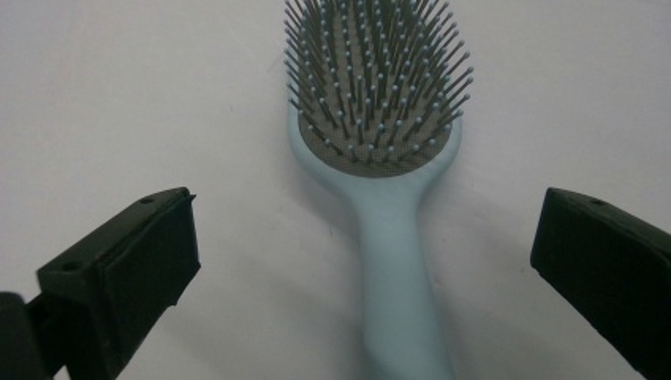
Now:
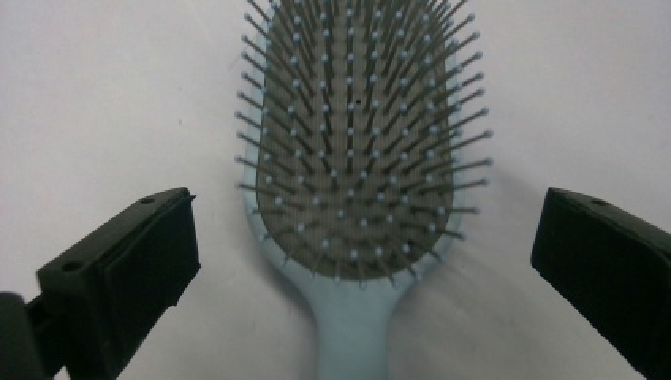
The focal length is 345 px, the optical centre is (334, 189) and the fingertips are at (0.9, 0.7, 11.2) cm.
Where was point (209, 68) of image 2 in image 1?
[253, 73]
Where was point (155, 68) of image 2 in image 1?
[211, 77]
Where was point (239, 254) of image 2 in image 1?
[286, 194]
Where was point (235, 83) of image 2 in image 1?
[273, 80]
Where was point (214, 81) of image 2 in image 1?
[255, 81]
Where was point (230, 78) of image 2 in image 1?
[269, 77]
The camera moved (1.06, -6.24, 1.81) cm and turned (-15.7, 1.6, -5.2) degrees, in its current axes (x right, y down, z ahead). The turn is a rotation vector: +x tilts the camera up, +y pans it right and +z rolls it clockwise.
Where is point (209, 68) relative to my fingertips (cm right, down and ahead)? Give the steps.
Same point in image 1: (253, 73)
Lens distortion: small
Corrected for the turn = (253, 73) rotated by (15.7, -1.6, 5.2) degrees = (247, -57)
Shift in y = -57 − 68 = -125 px
Pixels from centre = -57 − 189 = -246 px
Depth = (focal length × move down − pixels from centre × move ahead) ÷ shift = (345 × (-6.24) − (-246) × 1.81) ÷ (-125) = (-2152.8 − (-445.26)) ÷ (-125) = -1707.54 ÷ (-125) = 13.7 cm
Right of the camera = (x − centre x) × depth ÷ focal length = (209 − 334) × 13.7 ÷ 345 = -5.0 cm
Down from the camera = (y − centre y) × depth ÷ focal length = (68 − 189) × 13.7 ÷ 345 = -4.8 cm
From the fingertips = (right, down, depth) − fingertips = (-5.0, -4.8, 13.7) − (0.9, 0.7, 11.2) = (-5.9, -5.5, 2.5) cm
Is that point where the fingertips would close? no
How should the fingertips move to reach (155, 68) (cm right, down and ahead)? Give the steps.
Same point in image 1: (211, 77)
Lens distortion: small
Corrected for the turn = (211, 77) rotated by (15.7, -1.6, 5.2) degrees = (198, -57)
Shift in y = -57 − 68 = -125 px
Pixels from centre = -57 − 189 = -246 px
Depth = (focal length × move down − pixels from centre × move ahead) ÷ shift = (345 × (-6.24) − (-246) × 1.81) ÷ (-125) = (-2152.8 − (-445.26)) ÷ (-125) = -1707.54 ÷ (-125) = 13.7 cm
Right of the camera = (x − centre x) × depth ÷ focal length = (155 − 334) × 13.7 ÷ 345 = -7.1 cm
Down from the camera = (y − centre y) × depth ÷ focal length = (68 − 189) × 13.7 ÷ 345 = -4.8 cm
From the fingertips = (right, down, depth) − fingertips = (-7.1, -4.8, 13.7) − (0.9, 0.7, 11.2) = (-8.0, -5.5, 2.5) cm
Is that point where the fingertips would close? no
